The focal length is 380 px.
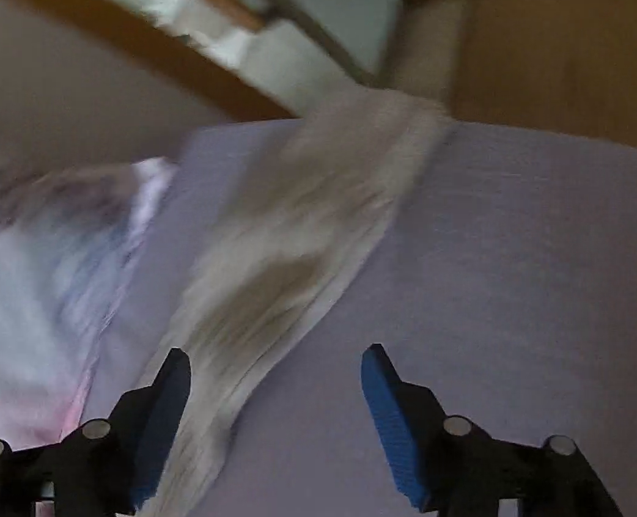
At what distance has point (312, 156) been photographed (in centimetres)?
24.2

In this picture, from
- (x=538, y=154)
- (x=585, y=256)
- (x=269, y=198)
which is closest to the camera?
(x=585, y=256)

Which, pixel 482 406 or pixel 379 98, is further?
pixel 379 98

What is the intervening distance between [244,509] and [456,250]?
0.623 ft

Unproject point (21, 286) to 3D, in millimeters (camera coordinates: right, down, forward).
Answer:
(-283, 27, 278)

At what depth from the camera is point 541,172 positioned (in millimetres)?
149

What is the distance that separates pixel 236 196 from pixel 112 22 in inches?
15.43

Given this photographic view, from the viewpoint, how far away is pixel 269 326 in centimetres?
21.2

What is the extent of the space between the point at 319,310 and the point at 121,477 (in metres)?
0.151

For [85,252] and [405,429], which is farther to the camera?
[85,252]

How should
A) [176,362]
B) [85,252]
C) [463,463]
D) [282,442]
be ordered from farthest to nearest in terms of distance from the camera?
[85,252]
[282,442]
[176,362]
[463,463]

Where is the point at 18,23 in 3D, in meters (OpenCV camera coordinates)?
(-0.386, -0.320, 0.304)

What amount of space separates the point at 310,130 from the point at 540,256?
17.5cm

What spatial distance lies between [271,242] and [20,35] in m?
0.464

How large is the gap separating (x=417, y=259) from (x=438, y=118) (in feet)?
0.267

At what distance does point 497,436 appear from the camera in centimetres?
12.7

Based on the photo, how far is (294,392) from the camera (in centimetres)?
20.0

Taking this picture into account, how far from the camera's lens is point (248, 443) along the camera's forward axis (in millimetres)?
207

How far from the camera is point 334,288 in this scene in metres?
0.202

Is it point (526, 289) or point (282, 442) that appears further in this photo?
point (282, 442)

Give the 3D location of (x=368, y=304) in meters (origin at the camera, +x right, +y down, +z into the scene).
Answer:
(0.026, 0.023, 0.190)

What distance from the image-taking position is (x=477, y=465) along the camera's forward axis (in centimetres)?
6.4

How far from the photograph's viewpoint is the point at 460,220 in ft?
0.562
